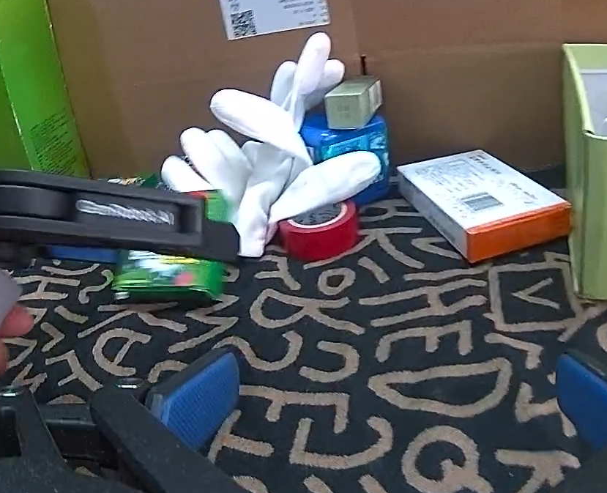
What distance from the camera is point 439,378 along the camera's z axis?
220 mm

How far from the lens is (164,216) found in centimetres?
18.9

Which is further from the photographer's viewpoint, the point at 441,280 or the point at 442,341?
the point at 441,280

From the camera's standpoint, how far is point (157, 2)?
0.389 m

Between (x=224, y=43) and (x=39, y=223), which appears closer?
(x=39, y=223)

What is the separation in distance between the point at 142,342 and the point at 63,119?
28.2 centimetres

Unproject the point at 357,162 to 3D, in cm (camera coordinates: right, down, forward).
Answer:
(3.3, -5.1, 32.9)

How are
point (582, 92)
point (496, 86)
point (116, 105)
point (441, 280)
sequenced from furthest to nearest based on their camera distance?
1. point (116, 105)
2. point (496, 86)
3. point (441, 280)
4. point (582, 92)

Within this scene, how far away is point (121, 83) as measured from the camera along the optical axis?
0.439m

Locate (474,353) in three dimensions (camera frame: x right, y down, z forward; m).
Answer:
(0.074, 0.048, 0.228)

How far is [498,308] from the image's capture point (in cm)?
25.0

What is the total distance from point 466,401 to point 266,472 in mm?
84

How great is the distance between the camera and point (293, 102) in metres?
0.346

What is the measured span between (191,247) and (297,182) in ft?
0.499

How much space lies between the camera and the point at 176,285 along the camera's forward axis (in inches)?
11.45

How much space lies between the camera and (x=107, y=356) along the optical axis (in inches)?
10.70

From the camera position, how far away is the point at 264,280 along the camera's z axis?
1.020 ft

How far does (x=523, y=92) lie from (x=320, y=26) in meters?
0.152

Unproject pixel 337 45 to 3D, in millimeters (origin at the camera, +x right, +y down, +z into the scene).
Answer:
(22, -143, 369)

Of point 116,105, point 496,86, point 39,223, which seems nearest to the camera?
point 39,223

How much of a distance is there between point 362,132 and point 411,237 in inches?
3.08

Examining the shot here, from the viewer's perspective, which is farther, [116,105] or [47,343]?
[116,105]

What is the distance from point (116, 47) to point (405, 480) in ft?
1.305
